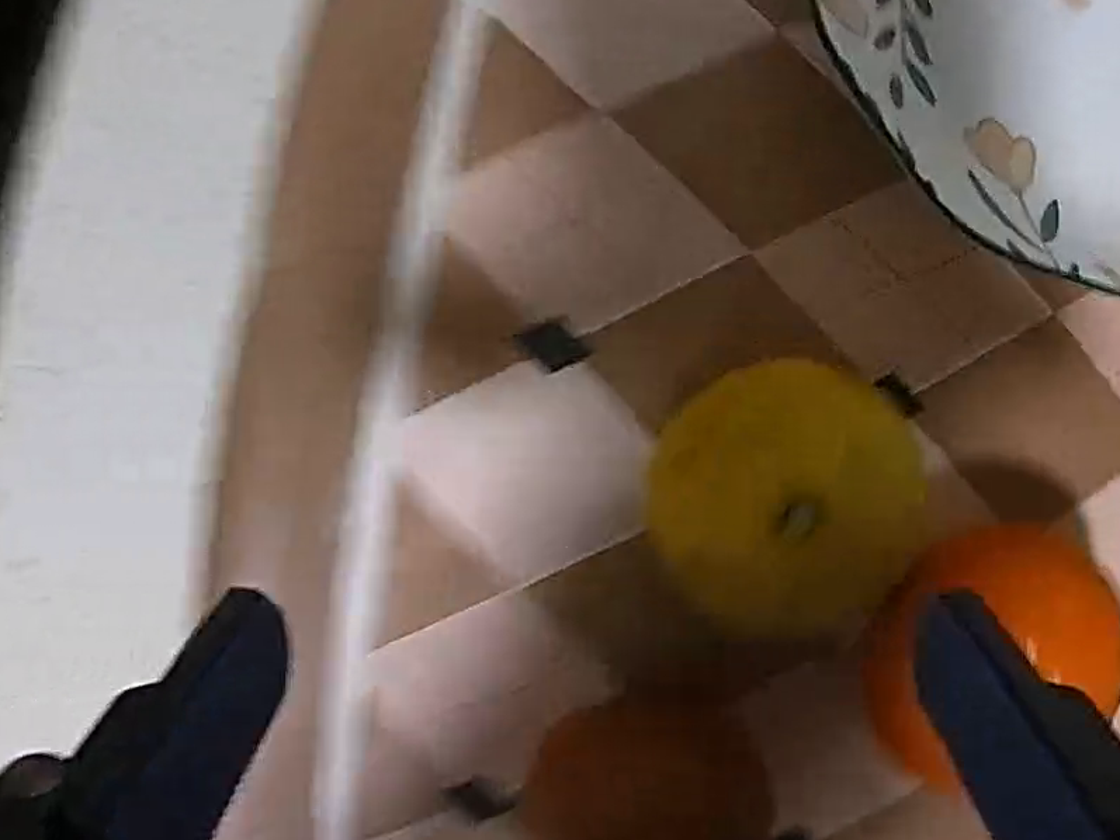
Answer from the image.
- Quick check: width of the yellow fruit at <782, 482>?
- around 5.5 centimetres
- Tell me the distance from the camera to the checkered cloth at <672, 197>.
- around 20.7 centimetres
